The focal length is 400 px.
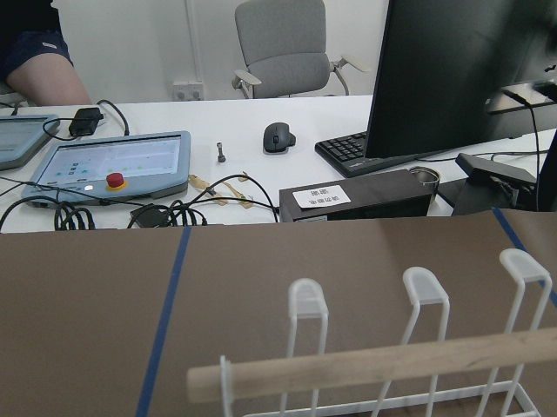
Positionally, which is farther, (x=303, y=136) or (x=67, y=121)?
(x=67, y=121)

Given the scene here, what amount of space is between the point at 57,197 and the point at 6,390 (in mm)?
435

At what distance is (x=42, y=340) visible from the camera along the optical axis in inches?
15.13

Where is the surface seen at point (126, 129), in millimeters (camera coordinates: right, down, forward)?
(-364, -186, 957)

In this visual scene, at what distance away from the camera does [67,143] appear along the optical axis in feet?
2.860

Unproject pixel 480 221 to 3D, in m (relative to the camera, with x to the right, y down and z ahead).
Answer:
(0.256, 0.018, 0.512)

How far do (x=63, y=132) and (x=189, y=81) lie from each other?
4.810ft

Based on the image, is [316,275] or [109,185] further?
[109,185]

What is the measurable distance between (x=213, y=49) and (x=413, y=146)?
6.305ft

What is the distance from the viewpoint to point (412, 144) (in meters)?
0.585

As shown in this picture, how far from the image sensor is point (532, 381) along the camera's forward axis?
1.117ft

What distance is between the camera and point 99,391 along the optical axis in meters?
0.342

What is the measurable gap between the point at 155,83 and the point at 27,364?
7.194 feet

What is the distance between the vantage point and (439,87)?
1.752 ft

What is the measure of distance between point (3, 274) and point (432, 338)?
1.530ft

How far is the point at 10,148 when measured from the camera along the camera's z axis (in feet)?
2.839

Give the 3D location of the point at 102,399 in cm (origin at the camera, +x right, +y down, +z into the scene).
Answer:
(-14.9, 16.1, 33.7)

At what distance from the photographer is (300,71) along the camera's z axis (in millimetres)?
1932

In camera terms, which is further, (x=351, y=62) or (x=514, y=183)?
(x=351, y=62)

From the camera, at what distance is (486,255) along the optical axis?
0.464 m

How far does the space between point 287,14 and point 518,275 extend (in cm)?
185.8

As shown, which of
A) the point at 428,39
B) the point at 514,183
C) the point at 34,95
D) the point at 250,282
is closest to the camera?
the point at 250,282

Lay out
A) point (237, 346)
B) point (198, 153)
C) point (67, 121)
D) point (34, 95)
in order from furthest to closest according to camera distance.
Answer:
point (34, 95)
point (67, 121)
point (198, 153)
point (237, 346)
